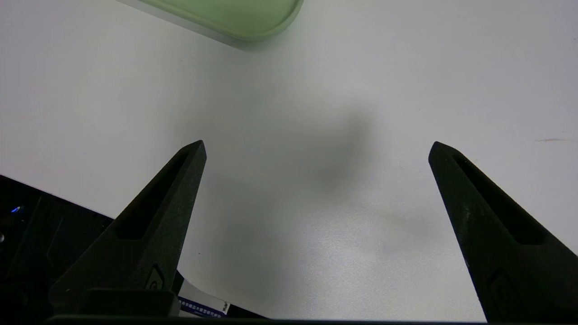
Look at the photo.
(1) How far does point (92, 150) lie from the point of view of this shot?
Solution: The camera is 198 millimetres from point (92, 150).
(2) If I'm looking through this camera, how far away is point (100, 159)?
Solution: 198 millimetres, roughly.
(3) Give the depth of point (69, 182) relative to the camera.
Solution: Point (69, 182) sits about 198 millimetres away.
(4) How much distance separates the camera from point (283, 243)?
Solution: Somewhere near 201 millimetres.
(5) What's the depth of point (357, 188) in this frame?
Solution: Close to 202 millimetres.
(6) Looking at this photo, what's the depth of point (222, 165)?
Solution: I'd say 200 millimetres.
(7) Estimate how far from the lens point (432, 80) is.
Solution: The camera is 204 millimetres from point (432, 80).
